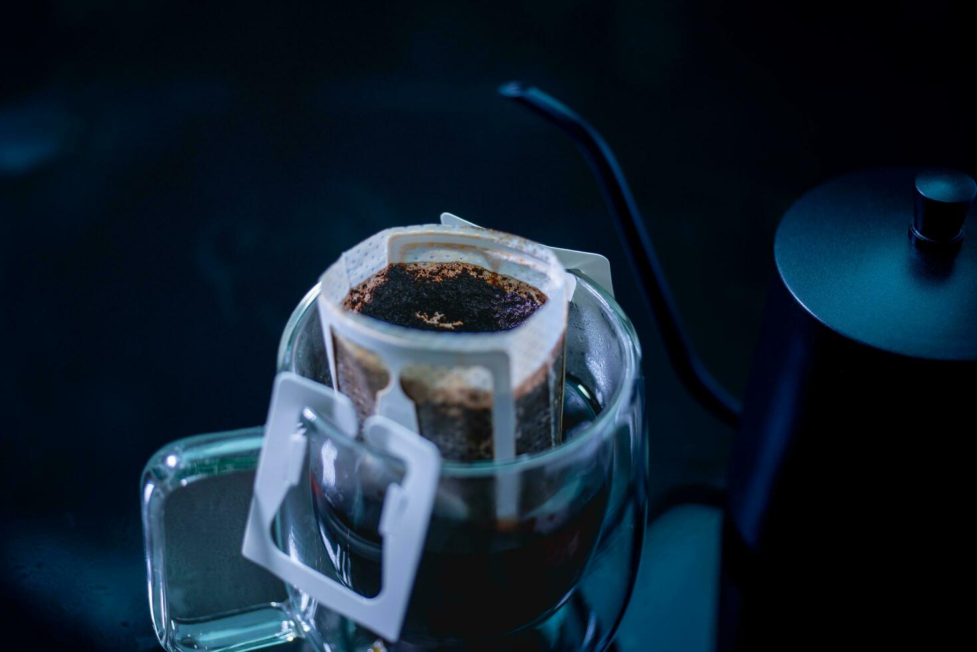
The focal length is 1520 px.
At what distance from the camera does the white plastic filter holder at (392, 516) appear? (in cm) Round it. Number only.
33
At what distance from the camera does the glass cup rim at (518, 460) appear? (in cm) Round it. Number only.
34
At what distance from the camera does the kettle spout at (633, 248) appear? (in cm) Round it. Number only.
41
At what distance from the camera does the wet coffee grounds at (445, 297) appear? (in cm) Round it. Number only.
37
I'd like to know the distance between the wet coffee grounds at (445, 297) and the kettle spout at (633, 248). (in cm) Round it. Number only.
7
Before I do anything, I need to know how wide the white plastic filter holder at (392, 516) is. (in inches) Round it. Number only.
2
